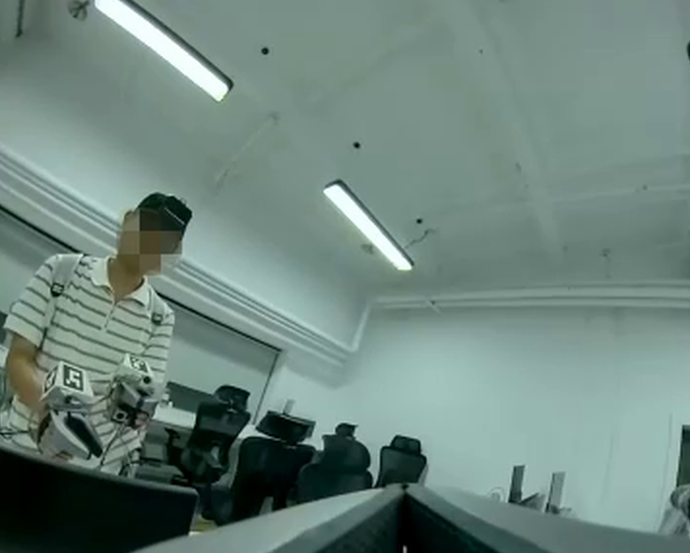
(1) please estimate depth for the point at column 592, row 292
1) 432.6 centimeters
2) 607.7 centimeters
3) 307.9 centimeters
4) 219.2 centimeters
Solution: 4) 219.2 centimeters
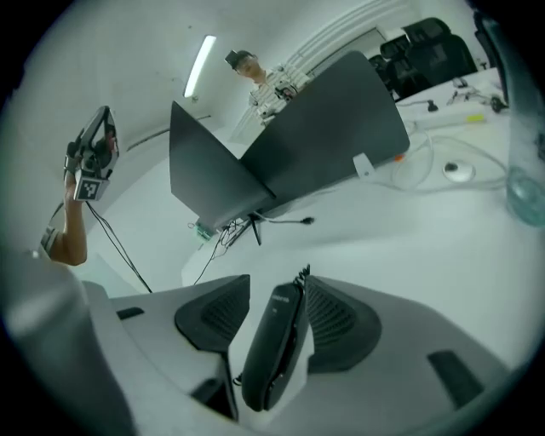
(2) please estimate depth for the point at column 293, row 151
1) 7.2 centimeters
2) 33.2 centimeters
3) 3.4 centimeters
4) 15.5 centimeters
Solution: 2) 33.2 centimeters
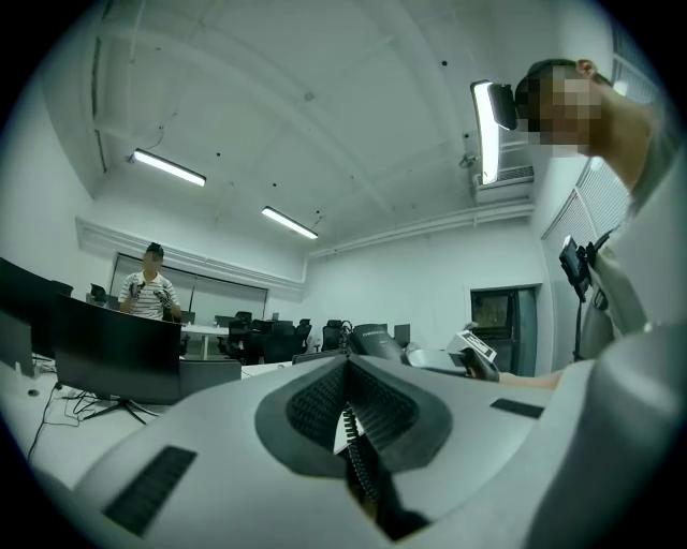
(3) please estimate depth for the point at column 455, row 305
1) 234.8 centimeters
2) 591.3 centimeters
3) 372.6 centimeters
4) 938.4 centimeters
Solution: 1) 234.8 centimeters
